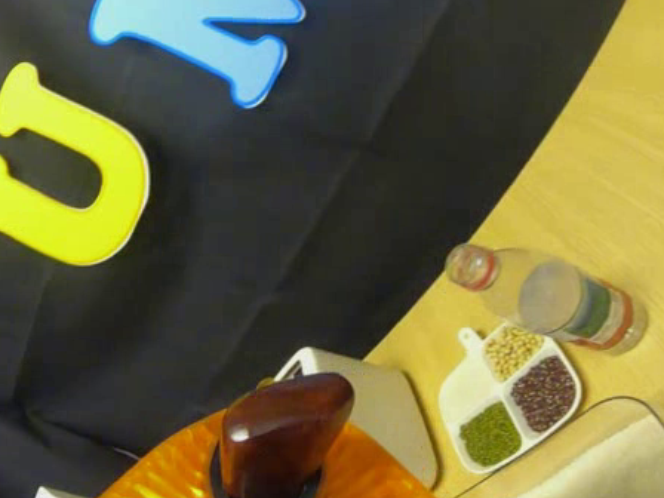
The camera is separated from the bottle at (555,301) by 29.6 cm.
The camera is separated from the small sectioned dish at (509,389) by 45.0 cm.
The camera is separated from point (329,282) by 73.4 cm.
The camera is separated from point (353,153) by 63.2 cm.
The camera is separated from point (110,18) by 50.2 cm.
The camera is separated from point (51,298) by 70.3 cm.
